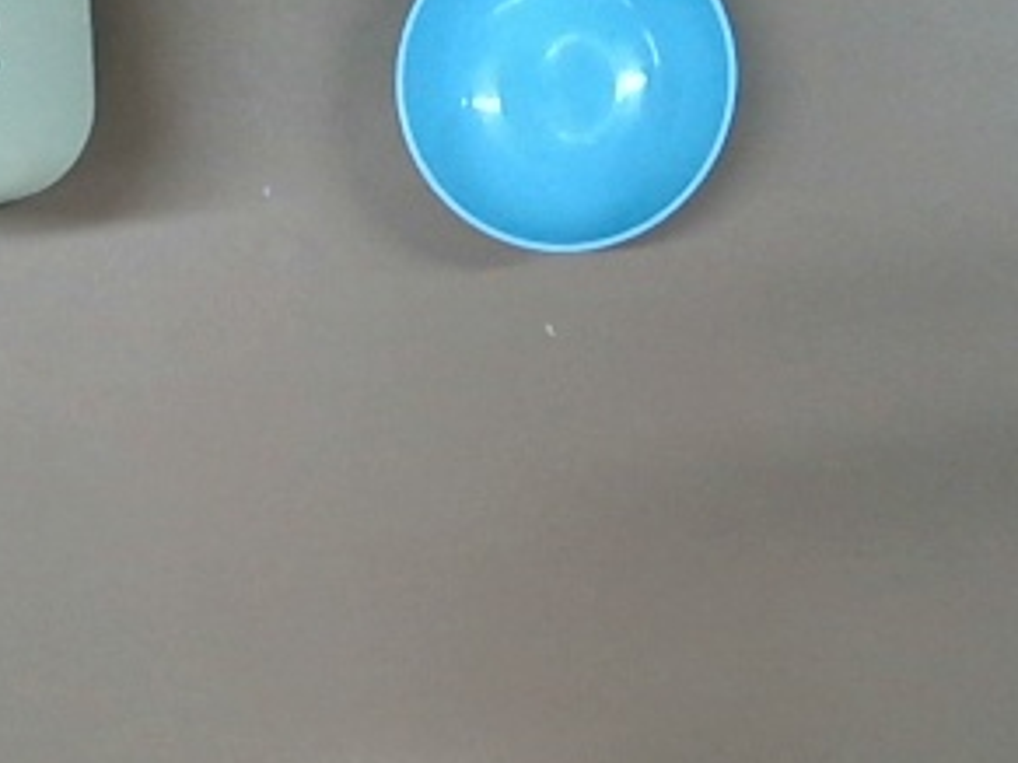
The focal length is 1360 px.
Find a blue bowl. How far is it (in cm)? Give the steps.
Position in the image: (564, 47)
Opposite edges: (397, 78), (736, 78)
Size in the image = 736 − 397 = 339 px
Actual size ≈ 13.8 cm
Distance from the camera = focal length × actual size ÷ size in the image = 1360 × 13.8 ÷ 339 = 55.4 cm
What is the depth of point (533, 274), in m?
0.609
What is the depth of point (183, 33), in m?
0.594
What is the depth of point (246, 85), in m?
0.598
